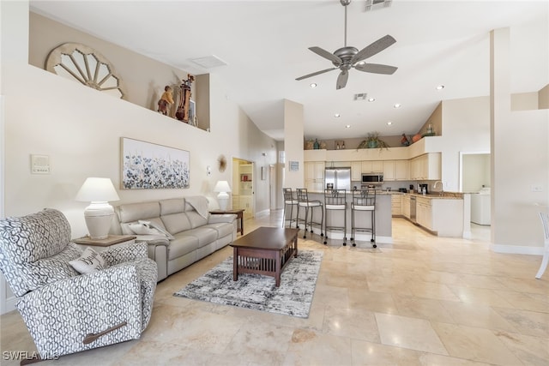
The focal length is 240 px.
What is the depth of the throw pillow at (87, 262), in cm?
192.3
